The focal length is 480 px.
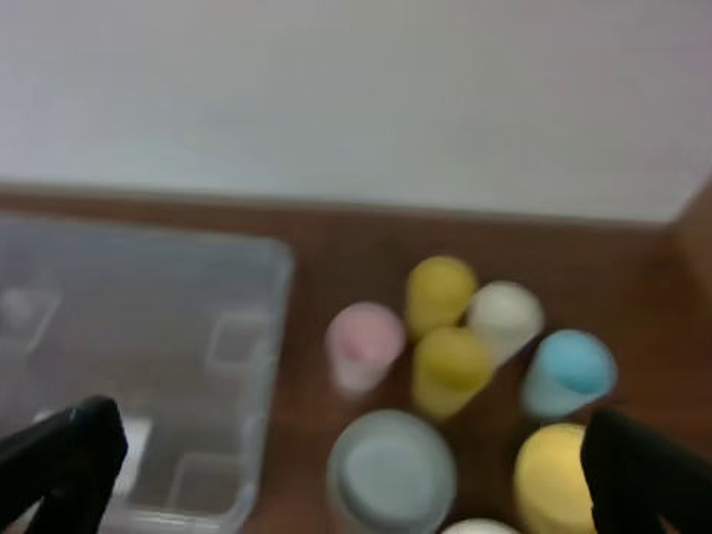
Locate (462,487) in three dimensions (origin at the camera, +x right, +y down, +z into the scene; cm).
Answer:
(11.0, 23.0, 50.3)

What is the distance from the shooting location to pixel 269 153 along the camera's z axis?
2.141ft

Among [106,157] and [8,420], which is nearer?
[8,420]

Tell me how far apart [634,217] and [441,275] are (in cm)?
41.1

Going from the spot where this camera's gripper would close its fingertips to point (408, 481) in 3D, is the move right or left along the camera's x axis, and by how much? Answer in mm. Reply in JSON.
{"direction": "right", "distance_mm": 57}

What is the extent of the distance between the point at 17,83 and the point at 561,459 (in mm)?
767

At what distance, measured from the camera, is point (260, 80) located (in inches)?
22.27

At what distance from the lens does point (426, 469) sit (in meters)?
0.507

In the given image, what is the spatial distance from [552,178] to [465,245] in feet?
0.523

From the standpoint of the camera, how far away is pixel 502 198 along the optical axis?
0.738 meters

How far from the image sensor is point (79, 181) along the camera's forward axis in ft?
2.266

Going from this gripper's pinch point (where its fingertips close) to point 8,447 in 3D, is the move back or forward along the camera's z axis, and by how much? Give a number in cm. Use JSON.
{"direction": "back", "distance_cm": 2.7}

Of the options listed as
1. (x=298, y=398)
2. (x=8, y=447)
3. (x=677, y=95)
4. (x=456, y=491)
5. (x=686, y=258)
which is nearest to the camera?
(x=8, y=447)

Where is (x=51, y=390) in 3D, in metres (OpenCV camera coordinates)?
(-0.339, 0.138, 0.524)

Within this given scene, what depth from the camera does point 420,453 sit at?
20.08 inches

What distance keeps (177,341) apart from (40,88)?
351 millimetres

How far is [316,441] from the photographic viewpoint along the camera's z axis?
1.704ft

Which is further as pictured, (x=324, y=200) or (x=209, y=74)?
(x=324, y=200)

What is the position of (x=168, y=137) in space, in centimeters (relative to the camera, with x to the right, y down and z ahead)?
(-24.8, -17.2, 62.9)

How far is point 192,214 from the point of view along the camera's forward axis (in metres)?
0.713

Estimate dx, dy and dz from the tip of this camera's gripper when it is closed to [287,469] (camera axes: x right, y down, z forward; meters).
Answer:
(-0.070, 0.176, 0.403)

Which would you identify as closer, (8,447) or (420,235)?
(8,447)

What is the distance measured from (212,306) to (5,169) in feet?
1.286

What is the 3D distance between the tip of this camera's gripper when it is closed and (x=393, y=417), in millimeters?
424

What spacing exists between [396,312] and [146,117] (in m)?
0.408

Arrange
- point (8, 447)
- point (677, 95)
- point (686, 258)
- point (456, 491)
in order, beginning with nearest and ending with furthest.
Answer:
point (8, 447)
point (456, 491)
point (677, 95)
point (686, 258)

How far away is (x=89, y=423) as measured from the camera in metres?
0.084
